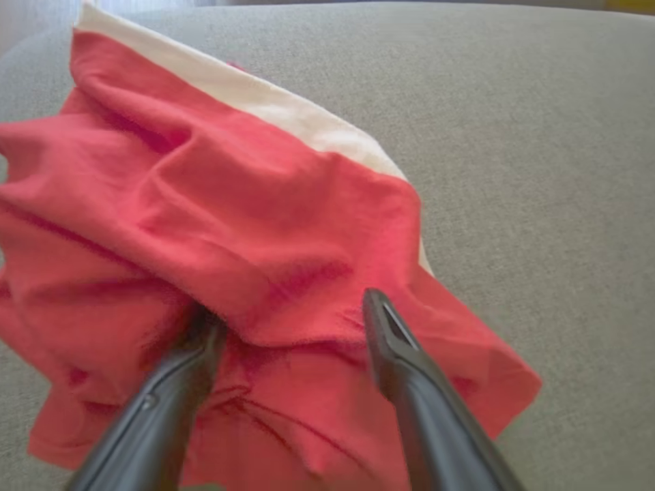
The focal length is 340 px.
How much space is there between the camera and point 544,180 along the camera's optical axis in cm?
25.0

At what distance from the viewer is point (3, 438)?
4.90 inches

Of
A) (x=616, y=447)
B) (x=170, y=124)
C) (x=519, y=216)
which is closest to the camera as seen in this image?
(x=170, y=124)

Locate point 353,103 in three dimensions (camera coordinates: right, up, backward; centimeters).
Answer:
(1.7, 9.5, -23.1)

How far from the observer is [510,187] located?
9.50 inches

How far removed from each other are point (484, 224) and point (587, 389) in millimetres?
104

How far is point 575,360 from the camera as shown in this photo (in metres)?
0.198

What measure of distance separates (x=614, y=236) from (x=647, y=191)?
1.99 inches

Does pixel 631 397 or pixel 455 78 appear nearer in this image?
pixel 631 397

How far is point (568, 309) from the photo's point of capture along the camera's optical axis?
212 millimetres

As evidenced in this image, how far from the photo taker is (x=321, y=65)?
224 mm

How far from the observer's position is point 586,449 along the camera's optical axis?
0.179 metres

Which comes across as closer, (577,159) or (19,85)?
(19,85)

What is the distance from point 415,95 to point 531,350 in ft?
0.566

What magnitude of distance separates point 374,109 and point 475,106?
0.076 meters

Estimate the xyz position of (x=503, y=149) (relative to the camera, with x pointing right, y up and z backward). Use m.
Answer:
(0.123, 0.068, -0.253)

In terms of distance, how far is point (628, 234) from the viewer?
25.0cm

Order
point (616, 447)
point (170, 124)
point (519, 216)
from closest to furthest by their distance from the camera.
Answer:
1. point (170, 124)
2. point (616, 447)
3. point (519, 216)

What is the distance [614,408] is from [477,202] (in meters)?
0.133

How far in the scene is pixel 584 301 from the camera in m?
0.218

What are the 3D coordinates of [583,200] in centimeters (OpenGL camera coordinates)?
(17.7, 3.1, -25.2)

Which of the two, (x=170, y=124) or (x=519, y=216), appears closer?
(x=170, y=124)

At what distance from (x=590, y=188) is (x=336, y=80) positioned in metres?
0.195
